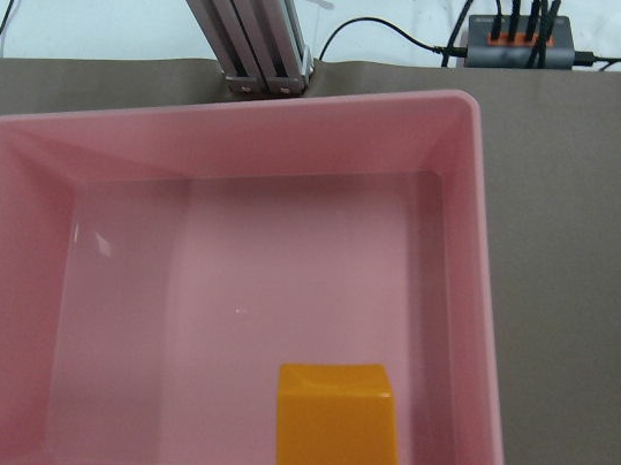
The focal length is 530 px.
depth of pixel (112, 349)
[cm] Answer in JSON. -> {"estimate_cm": 40.5}
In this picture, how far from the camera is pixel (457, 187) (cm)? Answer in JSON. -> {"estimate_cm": 34.8}
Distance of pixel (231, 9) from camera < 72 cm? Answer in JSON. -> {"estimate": true}
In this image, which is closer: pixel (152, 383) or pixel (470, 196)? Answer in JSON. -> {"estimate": "pixel (470, 196)"}
